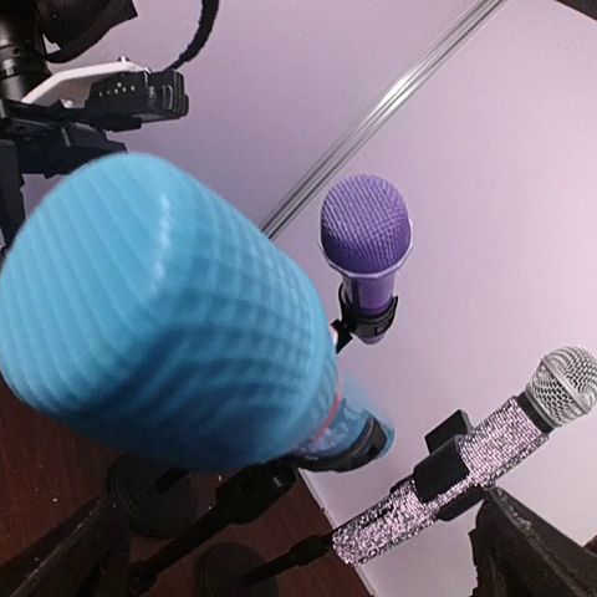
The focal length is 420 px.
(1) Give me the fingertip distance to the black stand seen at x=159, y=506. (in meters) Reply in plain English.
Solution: Straight-line range from the fingertips to the black stand seen at x=159, y=506: 0.391m.
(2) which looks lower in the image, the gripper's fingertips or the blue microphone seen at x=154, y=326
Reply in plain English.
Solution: The gripper's fingertips are lower in the image.
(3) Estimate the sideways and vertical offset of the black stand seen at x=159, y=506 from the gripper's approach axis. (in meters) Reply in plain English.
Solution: To line the gripper up with the black stand seen at x=159, y=506 in its own frame, it should move 0.150m to the left and 0.288m down.
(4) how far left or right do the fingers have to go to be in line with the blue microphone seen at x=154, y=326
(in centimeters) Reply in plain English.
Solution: Measured left/right from the fingertips, the blue microphone seen at x=154, y=326 sits 1.6cm to the left.
